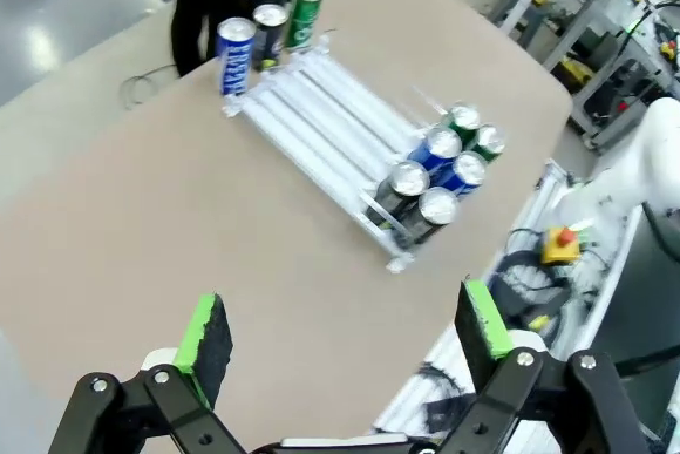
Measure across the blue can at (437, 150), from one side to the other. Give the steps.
Actual span: about 4.8 cm
Edge pixels: (424, 139), (451, 162)
Span in pixels = sqrt((451 - 424)^2 + (162 - 139)^2) = 35 px
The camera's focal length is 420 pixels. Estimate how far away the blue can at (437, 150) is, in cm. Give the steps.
Distance = focal length * actual span / span in pixels = 420 * 4.8 / 35 = 57.6 cm
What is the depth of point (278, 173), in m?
0.651
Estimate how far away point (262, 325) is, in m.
0.542
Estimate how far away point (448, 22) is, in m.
0.934
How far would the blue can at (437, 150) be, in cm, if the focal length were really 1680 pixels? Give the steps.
Distance = focal length * actual span / span in pixels = 1680 * 4.8 / 35 = 230.4 cm
